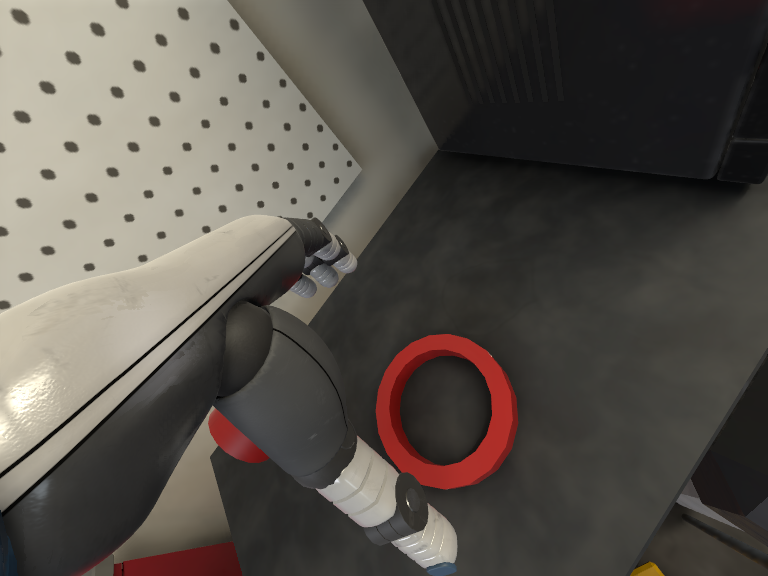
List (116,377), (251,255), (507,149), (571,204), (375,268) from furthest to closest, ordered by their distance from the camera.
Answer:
(375,268), (507,149), (571,204), (251,255), (116,377)

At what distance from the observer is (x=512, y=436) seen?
0.277m

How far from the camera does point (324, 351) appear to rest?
115 millimetres

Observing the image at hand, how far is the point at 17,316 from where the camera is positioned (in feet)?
0.204

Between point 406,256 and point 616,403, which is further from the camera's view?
point 406,256

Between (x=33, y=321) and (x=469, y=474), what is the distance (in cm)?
30.1

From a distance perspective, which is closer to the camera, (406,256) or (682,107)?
(682,107)

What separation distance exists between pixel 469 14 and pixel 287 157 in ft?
0.970

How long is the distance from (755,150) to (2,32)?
650 mm

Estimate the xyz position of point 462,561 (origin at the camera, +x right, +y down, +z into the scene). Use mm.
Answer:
(68, 238, 264)

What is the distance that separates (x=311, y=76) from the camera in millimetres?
461

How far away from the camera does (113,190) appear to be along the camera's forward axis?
359mm

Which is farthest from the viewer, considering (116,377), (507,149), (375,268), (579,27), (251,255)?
(375,268)

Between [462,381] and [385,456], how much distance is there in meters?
0.122

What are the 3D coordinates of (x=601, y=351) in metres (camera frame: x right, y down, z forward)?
(0.200, 0.058, 0.278)

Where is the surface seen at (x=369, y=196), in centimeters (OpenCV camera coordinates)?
(-2.9, -18.5, 61.2)

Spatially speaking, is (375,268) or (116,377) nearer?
(116,377)

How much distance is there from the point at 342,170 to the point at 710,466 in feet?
2.054

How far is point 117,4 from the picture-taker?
12.08 inches

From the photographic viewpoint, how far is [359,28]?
18.75 inches

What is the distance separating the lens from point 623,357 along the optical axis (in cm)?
26.8

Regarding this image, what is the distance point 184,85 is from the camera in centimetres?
36.1

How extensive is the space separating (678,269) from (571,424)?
17.1 cm
